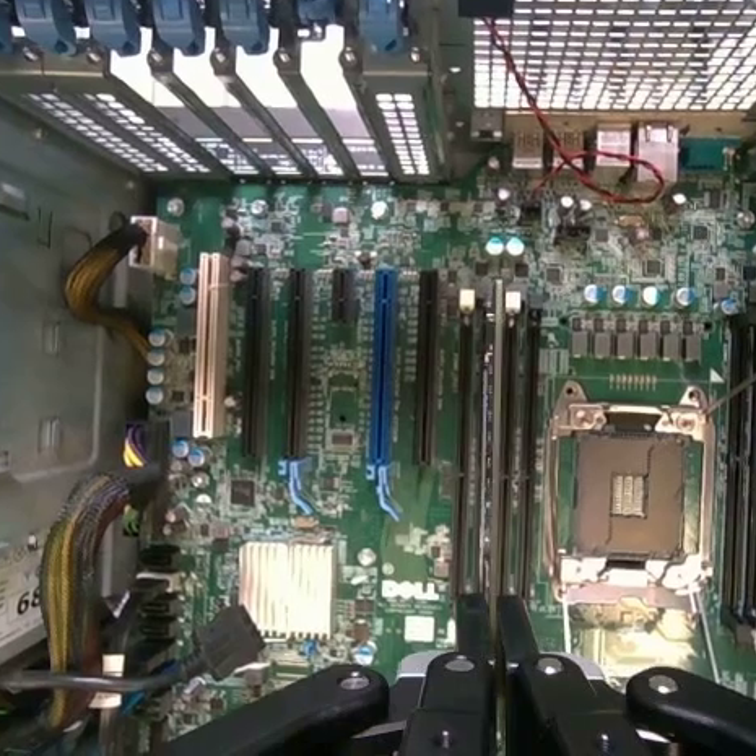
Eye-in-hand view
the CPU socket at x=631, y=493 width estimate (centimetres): 7.7
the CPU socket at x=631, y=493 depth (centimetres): 29.7
